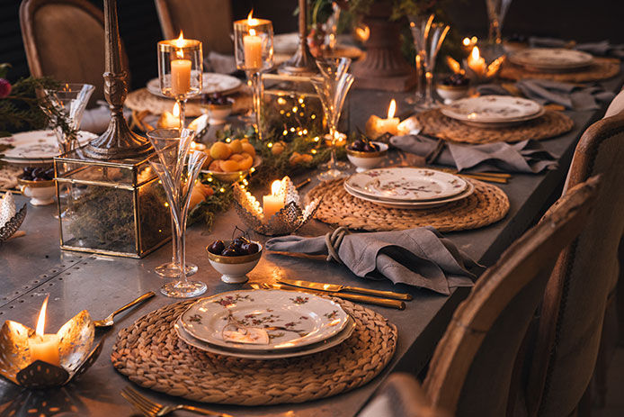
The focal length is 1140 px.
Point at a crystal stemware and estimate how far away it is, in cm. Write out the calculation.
Location: (178, 197)
Edges: (173, 129), (182, 296)
Span in pixels = √((182 - 173)² + (296 - 129)²) = 167 px
Actual span ≈ 24.6 cm
Depth = focal length · actual span / span in pixels = 1140 · 24.6 / 167 = 167.9 cm
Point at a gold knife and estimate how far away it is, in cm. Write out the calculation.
Location: (339, 295)
Edges: (251, 285), (404, 304)
Span in pixels = √((404 - 251)² + (304 - 285)²) = 154 px
Actual span ≈ 22.4 cm
Depth = focal length · actual span / span in pixels = 1140 · 22.4 / 154 = 165.8 cm
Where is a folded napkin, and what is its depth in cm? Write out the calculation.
Location: (390, 256)
Edges: (270, 240), (476, 267)
Span in pixels = √((476 - 270)² + (267 - 240)²) = 208 px
Actual span ≈ 32.1 cm
Depth = focal length · actual span / span in pixels = 1140 · 32.1 / 208 = 175.9 cm
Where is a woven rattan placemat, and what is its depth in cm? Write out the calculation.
Location: (246, 376)
Edges: (114, 362), (389, 359)
Span in pixels = √((389 - 114)² + (362 - 359)²) = 275 px
Actual span ≈ 35.5 cm
Depth = focal length · actual span / span in pixels = 1140 · 35.5 / 275 = 147.2 cm
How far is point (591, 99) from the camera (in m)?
2.844
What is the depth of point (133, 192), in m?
1.810
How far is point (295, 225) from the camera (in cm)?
191.1
